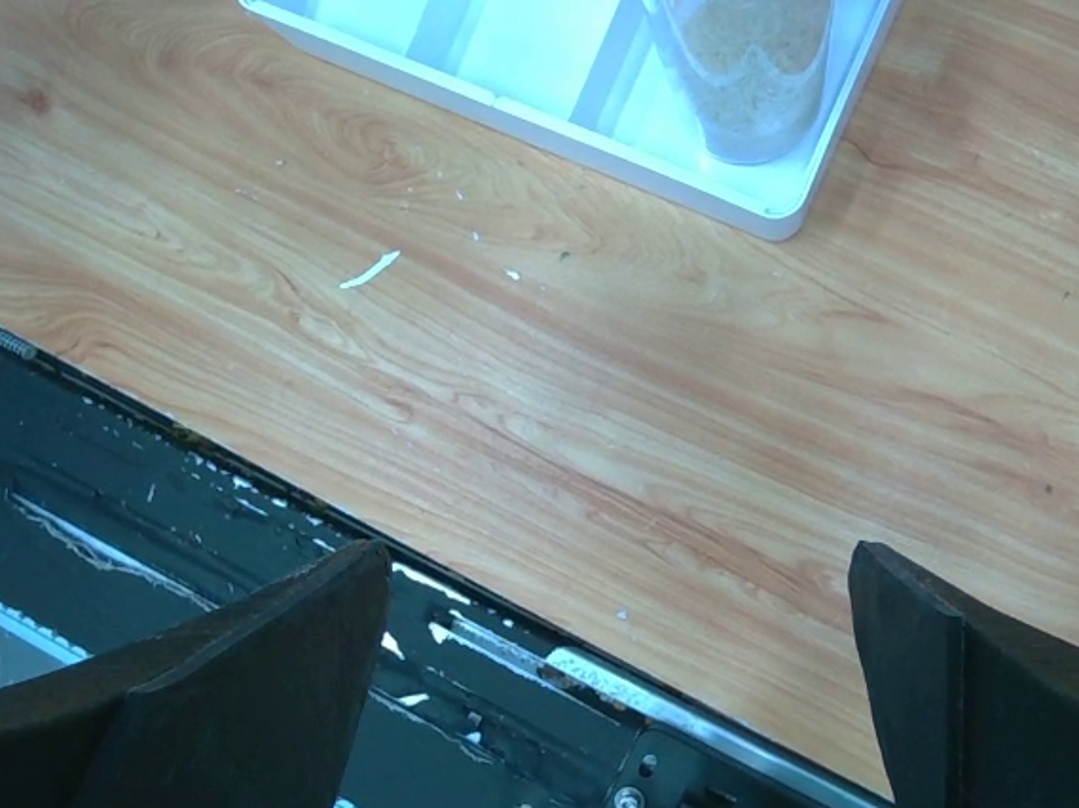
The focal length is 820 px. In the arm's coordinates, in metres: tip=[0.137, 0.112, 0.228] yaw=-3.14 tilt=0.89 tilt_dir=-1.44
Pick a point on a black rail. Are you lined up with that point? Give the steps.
Black rail: at (137, 513)
Going straight down, the gripper lands at: (710, 503)
Offset right in the image ≈ -0.290 m
Offset up in the image ≈ -0.009 m
Image right, in the arm's axes = (cos(yaw), sin(yaw)) = (cos(-3.14), sin(-3.14)) = (-1.000, -0.002)
Image up, in the arm's axes = (-sin(yaw), cos(yaw)) = (0.002, -1.000)
Move = offset right × image right + offset up × image up = -0.290 × (-1.000, -0.002) + (-0.009) × (0.002, -1.000) = (0.290, 0.010) m
Goal = tip + move = (0.137, 0.112) + (0.290, 0.010) = (0.427, 0.122) m
Length of the move = √(0.290² + 0.010²) = 0.290 m
Lined up (within 0.02 m)? 0.290 ≥ 0.02, so no
